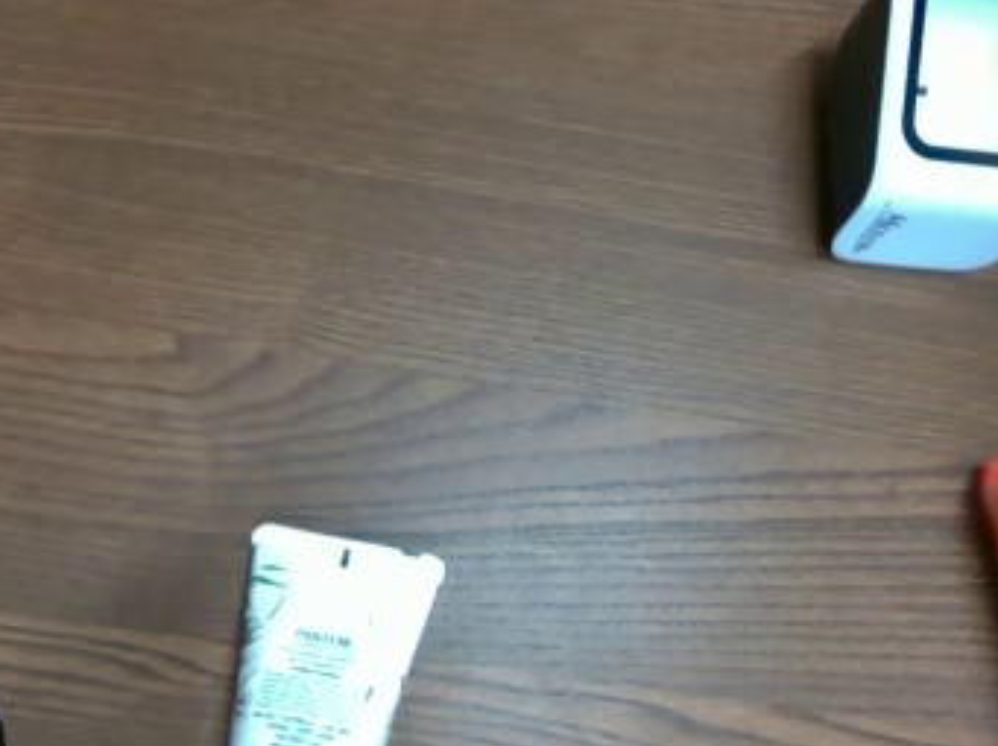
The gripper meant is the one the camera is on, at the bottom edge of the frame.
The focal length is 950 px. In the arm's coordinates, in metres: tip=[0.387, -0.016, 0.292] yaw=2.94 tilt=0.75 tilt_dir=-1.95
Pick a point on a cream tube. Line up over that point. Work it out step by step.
Cream tube: at (317, 726)
Spot straight below the gripper: (368, 692)
Gap right in the picture ~ -0.018 m
Gap up in the picture ~ -0.012 m
Picture right, in the arm's axes = (cos(yaw), sin(yaw)) = (cos(2.94), sin(2.94)) = (-0.980, 0.200)
Picture up, in the arm's axes = (-sin(yaw), cos(yaw)) = (-0.200, -0.980)
Move = gap right * picture right + gap up * picture up = -0.018 * (-0.980, 0.200) + (-0.012) * (-0.200, -0.980) = (0.020, 0.008) m
Target = tip + move = (0.387, -0.016) + (0.020, 0.008) = (0.407, -0.008) m
Length of the move = sqrt(0.020**2 + 0.008**2) = 0.022 m
Lined up before the move (within 0.02 m)? 0.022 >= 0.02, so no
